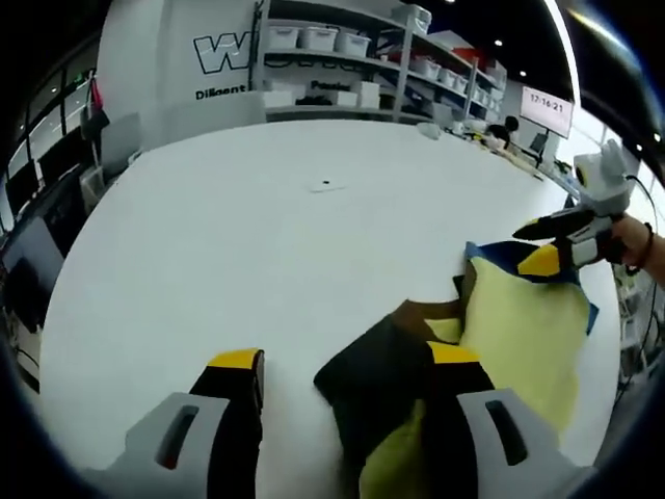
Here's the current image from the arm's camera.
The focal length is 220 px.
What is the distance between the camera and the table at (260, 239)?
21.7 centimetres from the camera.
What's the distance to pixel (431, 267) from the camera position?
Somewhere near 20.8 centimetres.
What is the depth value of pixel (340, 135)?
Around 58.3 centimetres.
